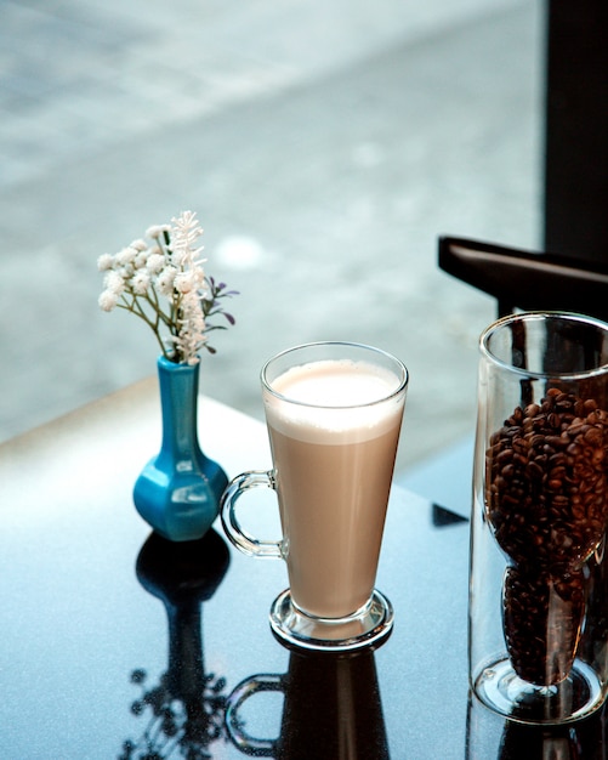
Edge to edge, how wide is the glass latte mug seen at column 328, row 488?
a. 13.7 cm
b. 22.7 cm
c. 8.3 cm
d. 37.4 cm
c
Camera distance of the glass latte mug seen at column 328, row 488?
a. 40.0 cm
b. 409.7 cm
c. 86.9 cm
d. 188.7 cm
c
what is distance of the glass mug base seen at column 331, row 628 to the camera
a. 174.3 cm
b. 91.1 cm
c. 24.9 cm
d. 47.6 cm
b
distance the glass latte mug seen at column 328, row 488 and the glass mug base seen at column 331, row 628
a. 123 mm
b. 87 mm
b
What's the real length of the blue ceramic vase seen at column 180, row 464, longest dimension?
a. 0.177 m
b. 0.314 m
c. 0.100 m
c
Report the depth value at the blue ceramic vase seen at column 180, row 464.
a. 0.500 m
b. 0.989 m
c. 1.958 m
b
